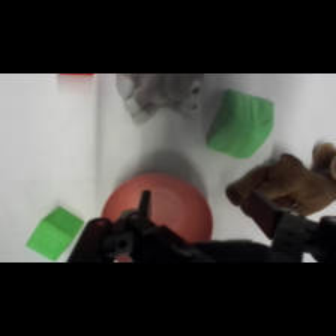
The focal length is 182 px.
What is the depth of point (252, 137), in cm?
27.0
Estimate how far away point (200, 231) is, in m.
0.307
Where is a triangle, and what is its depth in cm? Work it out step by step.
Location: (240, 123)
Edge pixels: (231, 154), (252, 96)
Span in pixels = sqrt((252 - 231)^2 + (154 - 96)^2) = 62 px
Real span: about 9.2 cm
Depth = focal length * real span / span in pixels = 182 * 9.2 / 62 = 27.0 cm
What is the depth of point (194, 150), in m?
0.318
